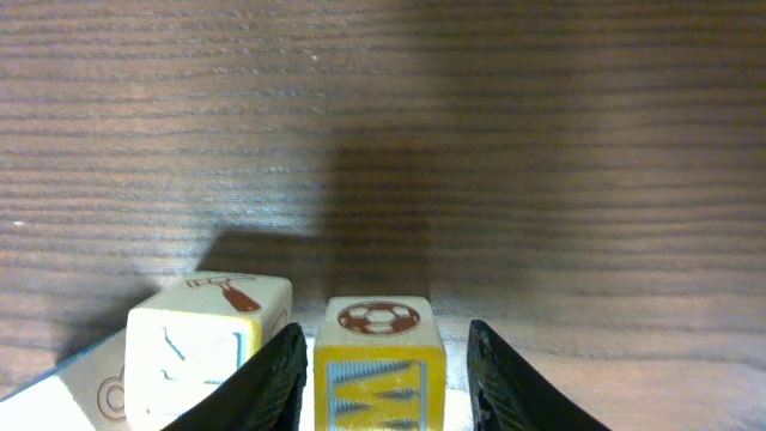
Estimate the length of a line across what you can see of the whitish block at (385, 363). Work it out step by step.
Actual size ≈ 2.9 cm
Edge pixels: (315, 363), (445, 363)
Size in the image = 445 − 315 = 130 px
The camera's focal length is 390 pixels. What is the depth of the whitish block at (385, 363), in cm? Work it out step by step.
Distance from the camera = focal length × actual size ÷ size in the image = 390 × 2.9 ÷ 130 = 8.7 cm
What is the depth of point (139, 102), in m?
0.109
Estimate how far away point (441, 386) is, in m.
0.086
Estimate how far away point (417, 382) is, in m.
0.086
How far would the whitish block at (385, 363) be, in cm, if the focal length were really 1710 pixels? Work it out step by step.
Distance from the camera = focal length × actual size ÷ size in the image = 1710 × 2.9 ÷ 130 = 38.1 cm
